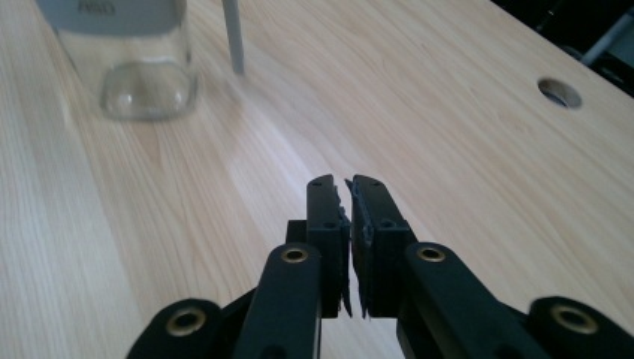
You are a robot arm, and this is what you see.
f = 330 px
Say the depth of the jar at x=145, y=71. Answer: 21.6 cm
Say the depth of pixel x=72, y=154. Answer: 21.4 cm
Say the depth of pixel x=546, y=145. Answer: 29.9 cm
Say the depth of pixel x=42, y=129. Answer: 22.2 cm
Say the depth of pixel x=612, y=166. Answer: 29.7 cm
Say the depth of pixel x=413, y=80. Answer: 32.2 cm
Checking: how far is pixel x=546, y=145 from the jar at x=145, y=71? Answer: 34.0 cm
Tell me how far into the scene pixel x=198, y=235 sits, measured from the camera. Answer: 19.6 cm
